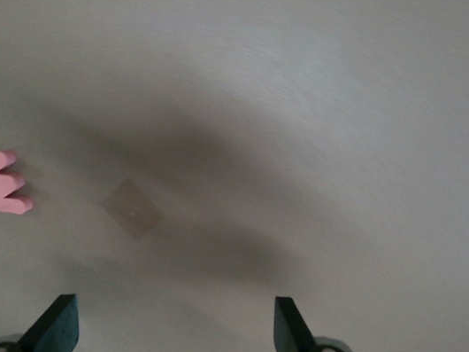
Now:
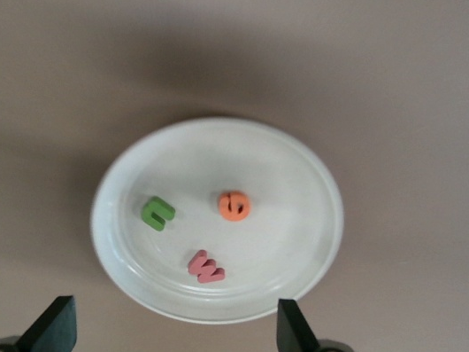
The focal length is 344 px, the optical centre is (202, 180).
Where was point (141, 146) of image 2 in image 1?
out of view
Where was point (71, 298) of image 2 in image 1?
on the gripper
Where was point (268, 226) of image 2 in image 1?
out of view
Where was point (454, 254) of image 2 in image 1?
out of view
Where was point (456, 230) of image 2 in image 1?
out of view
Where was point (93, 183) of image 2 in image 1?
out of view
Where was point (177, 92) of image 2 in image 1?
out of view
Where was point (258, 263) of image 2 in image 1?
out of view
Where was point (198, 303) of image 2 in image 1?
out of view
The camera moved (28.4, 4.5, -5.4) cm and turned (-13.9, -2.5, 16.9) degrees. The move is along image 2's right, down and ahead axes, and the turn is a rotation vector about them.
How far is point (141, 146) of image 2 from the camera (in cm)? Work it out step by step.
Match in image 1: out of view, so can't triangulate
Estimated depth ≈ 24.4 cm
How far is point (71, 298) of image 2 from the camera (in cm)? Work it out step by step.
Match in image 1: it moves with the camera, so can't triangulate
Estimated depth ≈ 14.6 cm
